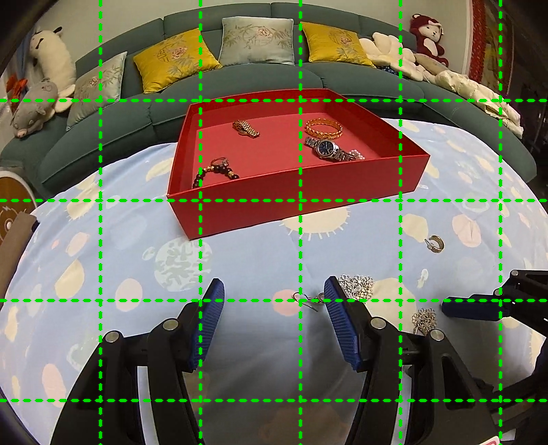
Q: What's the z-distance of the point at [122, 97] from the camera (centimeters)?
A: 80.0 cm
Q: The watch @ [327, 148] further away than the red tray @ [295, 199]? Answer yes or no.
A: yes
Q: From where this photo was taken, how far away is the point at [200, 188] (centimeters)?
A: 13.3 cm
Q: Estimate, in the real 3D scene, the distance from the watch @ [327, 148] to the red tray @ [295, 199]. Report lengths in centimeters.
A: 11.1 cm
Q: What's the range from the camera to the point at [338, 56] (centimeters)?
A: 88.6 cm
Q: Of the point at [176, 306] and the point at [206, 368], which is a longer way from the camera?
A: the point at [176, 306]
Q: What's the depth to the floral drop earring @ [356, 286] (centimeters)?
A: 13.9 cm
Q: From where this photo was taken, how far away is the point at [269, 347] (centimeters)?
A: 11.5 cm
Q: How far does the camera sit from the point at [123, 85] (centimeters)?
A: 77.0 cm
